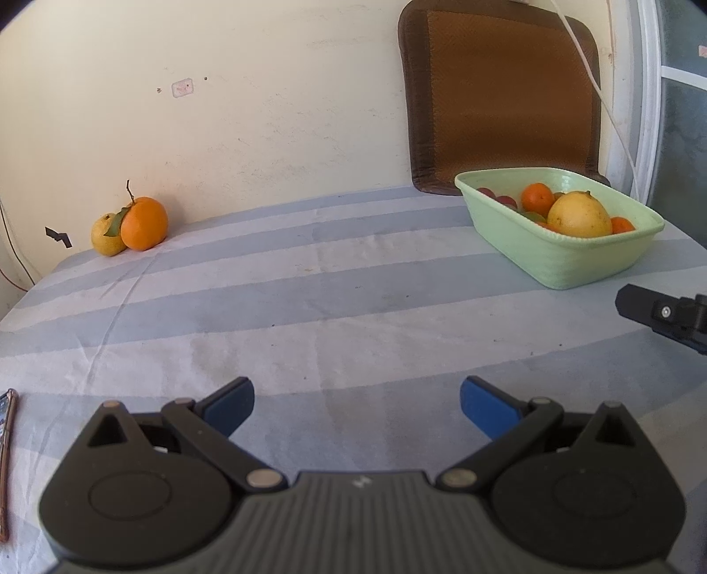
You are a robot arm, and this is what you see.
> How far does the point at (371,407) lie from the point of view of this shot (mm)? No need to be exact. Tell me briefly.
172 mm or so.
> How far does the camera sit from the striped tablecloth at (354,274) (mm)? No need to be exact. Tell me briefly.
Roughly 277 mm from the viewpoint.
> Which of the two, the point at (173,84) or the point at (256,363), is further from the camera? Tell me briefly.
The point at (173,84) is further.
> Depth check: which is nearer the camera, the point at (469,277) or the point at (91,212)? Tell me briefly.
Going with the point at (469,277).
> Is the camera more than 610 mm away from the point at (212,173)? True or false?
false
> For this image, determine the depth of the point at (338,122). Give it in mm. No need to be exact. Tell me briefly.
Around 430 mm.
